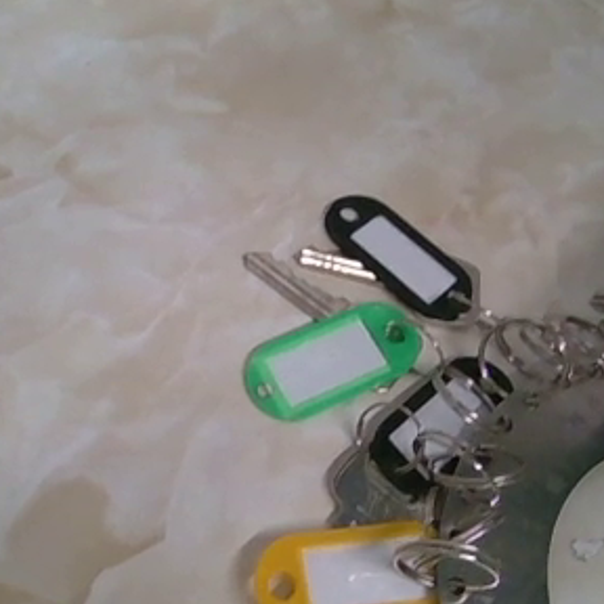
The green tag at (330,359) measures 2 centimeters across.
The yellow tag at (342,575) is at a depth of 19 centimeters.
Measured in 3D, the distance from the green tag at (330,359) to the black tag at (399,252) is 4 centimeters.
